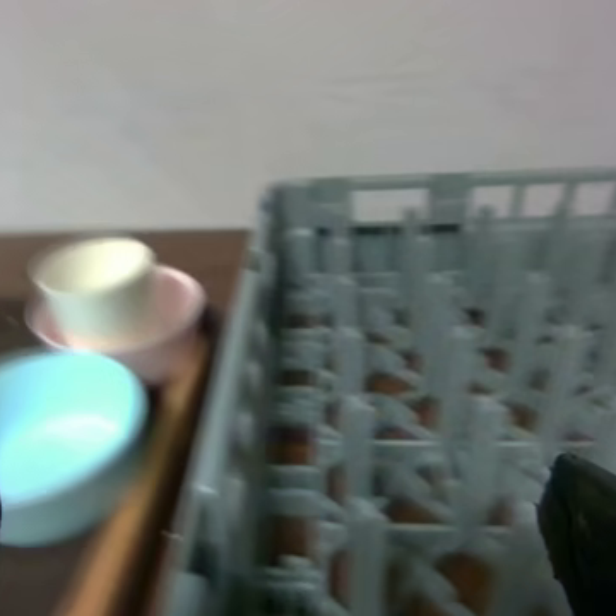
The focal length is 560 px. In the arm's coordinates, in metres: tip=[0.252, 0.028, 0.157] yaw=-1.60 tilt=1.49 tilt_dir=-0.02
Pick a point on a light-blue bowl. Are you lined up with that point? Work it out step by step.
Light-blue bowl: pixel (26, 435)
Spot straight below the gripper: below the image
Gap right in the image: about -0.160 m
Gap up in the image: about 0.191 m
Image right, in the arm's axes = (cos(yaw), sin(yaw)) = (cos(-1.60), sin(-1.60)) = (-0.029, -1.000)
Image up, in the arm's axes = (-sin(yaw), cos(yaw)) = (1.000, -0.029)
Move = gap right * image right + gap up * image up = -0.160 * (-0.029, -1.000) + 0.191 * (1.000, -0.029) = (0.196, 0.154) m
New position = tip + move = (0.252, 0.028) + (0.196, 0.154) = (0.448, 0.182) m
Distance to move = sqrt(0.196^2 + 0.154^2) = 0.249 m
Lined up (within 0.02 m)? 0.249 >= 0.02, so no
